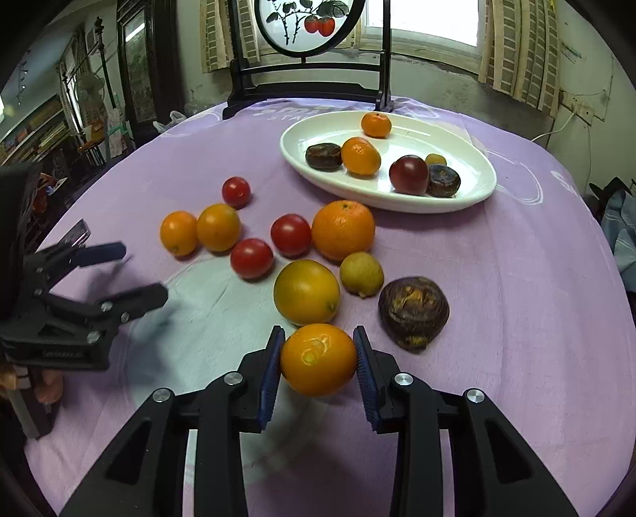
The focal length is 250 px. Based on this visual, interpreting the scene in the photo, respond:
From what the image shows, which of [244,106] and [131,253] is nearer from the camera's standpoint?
[131,253]

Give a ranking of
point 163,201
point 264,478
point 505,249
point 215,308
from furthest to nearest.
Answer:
point 163,201, point 505,249, point 215,308, point 264,478

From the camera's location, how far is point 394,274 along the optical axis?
172mm

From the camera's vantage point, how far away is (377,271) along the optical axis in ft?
0.49

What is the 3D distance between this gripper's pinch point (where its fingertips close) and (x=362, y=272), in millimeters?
48

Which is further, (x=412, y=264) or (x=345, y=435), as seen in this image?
(x=412, y=264)

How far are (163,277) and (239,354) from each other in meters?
0.10

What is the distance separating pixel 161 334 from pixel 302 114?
1.374 ft

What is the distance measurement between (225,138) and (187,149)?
70 millimetres

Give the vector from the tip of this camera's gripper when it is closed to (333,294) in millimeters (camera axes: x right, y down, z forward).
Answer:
(7, -24, 6)

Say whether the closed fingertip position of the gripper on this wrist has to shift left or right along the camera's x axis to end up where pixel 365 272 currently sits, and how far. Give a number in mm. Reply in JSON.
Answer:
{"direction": "right", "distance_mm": 27}

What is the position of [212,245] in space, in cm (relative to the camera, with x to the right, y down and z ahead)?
(-8.4, -2.0, 17.9)

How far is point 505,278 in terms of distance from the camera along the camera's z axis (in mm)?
160

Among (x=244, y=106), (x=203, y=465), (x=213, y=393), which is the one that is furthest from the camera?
(x=244, y=106)

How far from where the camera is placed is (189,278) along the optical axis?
0.18 meters

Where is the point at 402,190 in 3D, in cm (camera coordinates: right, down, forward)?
(7.6, -7.4, 20.7)

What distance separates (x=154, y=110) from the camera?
104.5 centimetres

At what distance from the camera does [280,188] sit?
0.24 meters

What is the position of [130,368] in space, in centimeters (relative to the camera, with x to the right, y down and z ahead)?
(-13.5, 7.0, 12.7)

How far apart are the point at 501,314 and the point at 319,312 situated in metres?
0.14

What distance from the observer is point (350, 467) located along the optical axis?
0.10 metres

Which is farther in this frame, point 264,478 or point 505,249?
point 505,249

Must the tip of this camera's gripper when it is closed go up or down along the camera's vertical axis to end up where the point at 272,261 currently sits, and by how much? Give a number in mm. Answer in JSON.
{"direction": "up", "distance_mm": 43}

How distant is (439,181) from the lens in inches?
8.14

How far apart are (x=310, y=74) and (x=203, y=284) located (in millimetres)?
1174

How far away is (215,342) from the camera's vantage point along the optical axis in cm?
14.3

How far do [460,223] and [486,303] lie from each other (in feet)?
0.29
